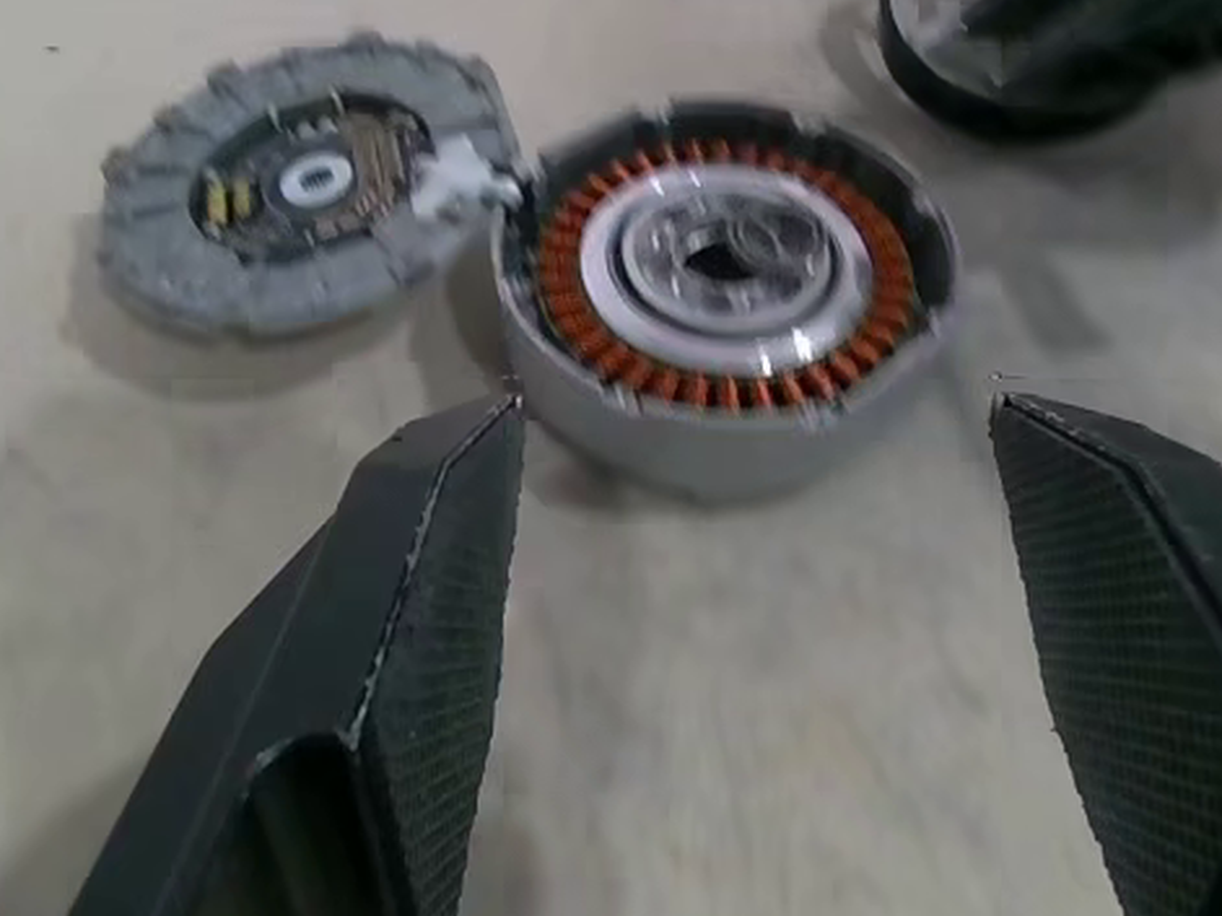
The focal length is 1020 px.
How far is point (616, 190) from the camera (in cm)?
22.3
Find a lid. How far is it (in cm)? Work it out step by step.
Pixel: (315, 180)
Edges: (102, 236), (515, 137)
Size in pixels = sqrt((515 - 102)**2 + (236 - 137)**2) = 425 px
Real size ~ 8.8 cm
Distance = focal length * real size / size in pixels = 1020 * 8.8 / 425 = 21.1 cm
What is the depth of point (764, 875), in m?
0.15
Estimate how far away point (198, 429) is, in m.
0.20
